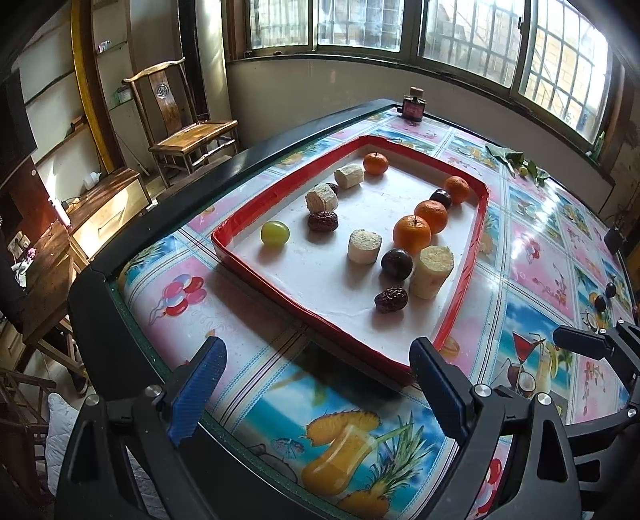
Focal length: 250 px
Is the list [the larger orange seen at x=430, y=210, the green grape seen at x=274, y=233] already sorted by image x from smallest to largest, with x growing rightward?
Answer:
no
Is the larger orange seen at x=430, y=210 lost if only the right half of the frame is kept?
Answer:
no
